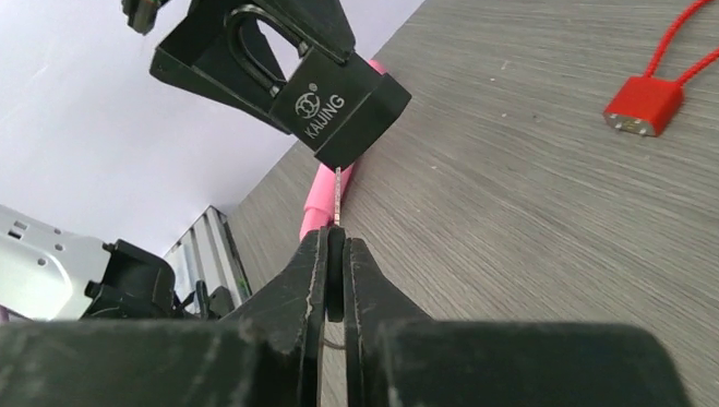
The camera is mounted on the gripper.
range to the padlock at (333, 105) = 202mm
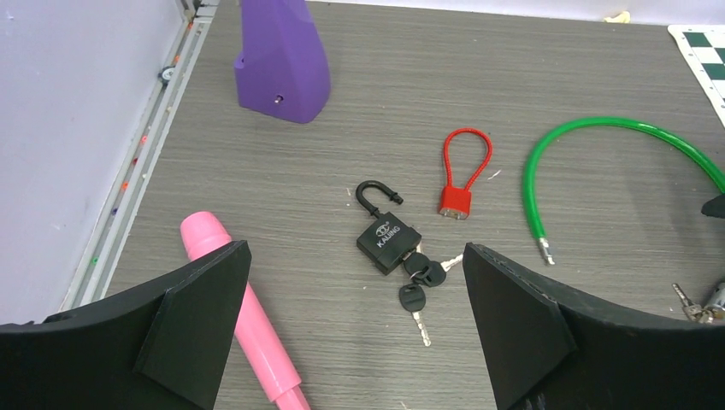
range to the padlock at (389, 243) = 391mm
